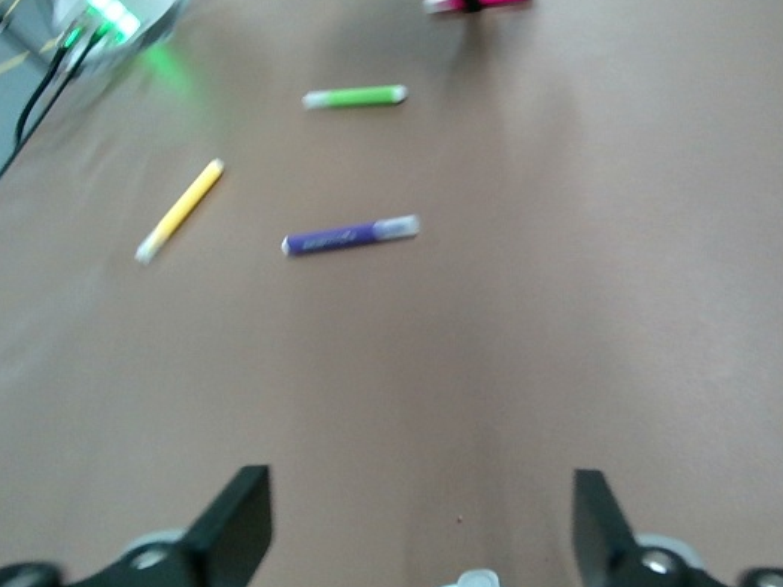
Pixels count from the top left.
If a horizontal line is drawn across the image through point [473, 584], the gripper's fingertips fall above it.
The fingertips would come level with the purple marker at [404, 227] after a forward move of 32.5 centimetres.
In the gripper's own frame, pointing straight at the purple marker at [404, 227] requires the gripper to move up.
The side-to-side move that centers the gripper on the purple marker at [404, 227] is 3.7 centimetres to the left.
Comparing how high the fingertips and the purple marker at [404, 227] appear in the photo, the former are lower.
